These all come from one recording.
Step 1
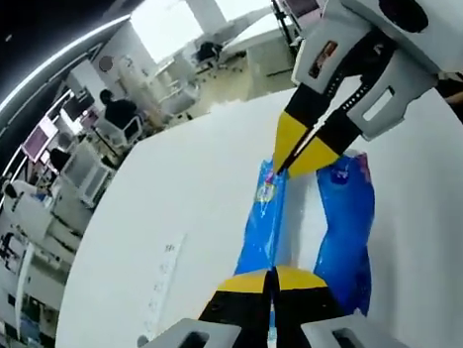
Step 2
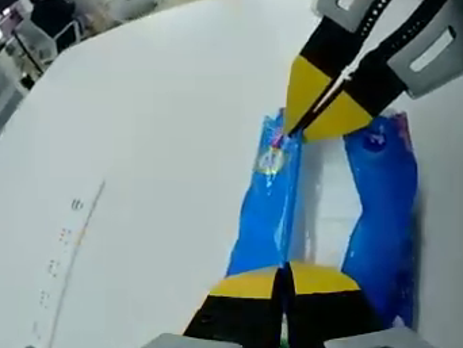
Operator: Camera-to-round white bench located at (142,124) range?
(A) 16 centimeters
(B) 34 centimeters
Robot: (B)
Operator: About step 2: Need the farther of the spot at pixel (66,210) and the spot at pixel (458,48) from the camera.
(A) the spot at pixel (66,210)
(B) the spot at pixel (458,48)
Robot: (A)
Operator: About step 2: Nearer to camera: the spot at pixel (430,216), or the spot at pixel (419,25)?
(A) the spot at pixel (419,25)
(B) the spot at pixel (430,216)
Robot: (A)
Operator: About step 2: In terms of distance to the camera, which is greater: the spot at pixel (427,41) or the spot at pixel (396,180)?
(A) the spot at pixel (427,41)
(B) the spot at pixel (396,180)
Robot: (B)
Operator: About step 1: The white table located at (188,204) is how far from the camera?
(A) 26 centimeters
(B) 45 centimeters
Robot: (B)
